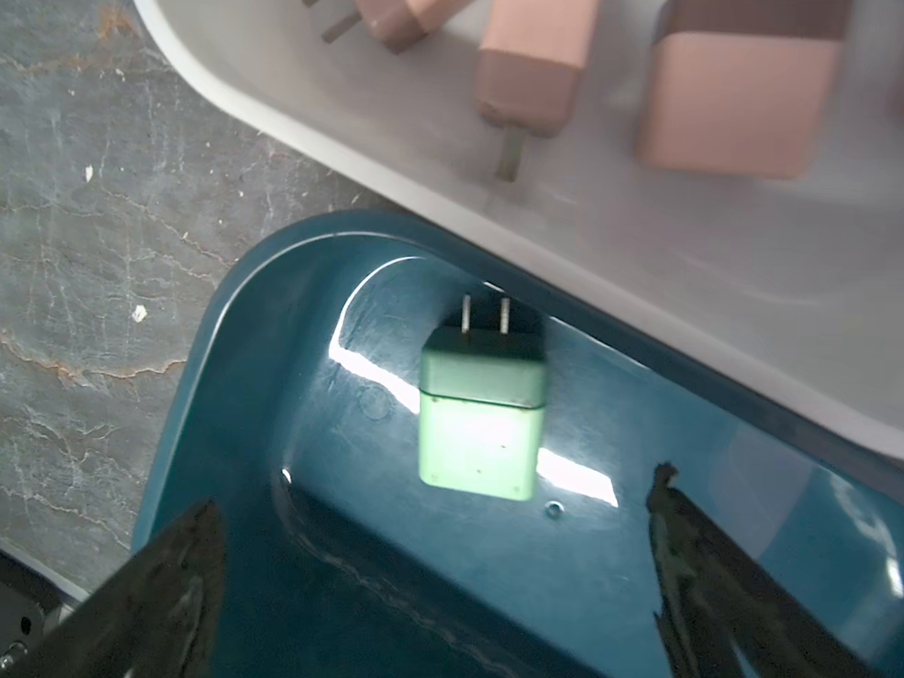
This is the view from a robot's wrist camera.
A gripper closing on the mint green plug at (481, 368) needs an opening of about 4.1 centimetres.
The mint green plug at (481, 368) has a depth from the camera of 15.2 centimetres.
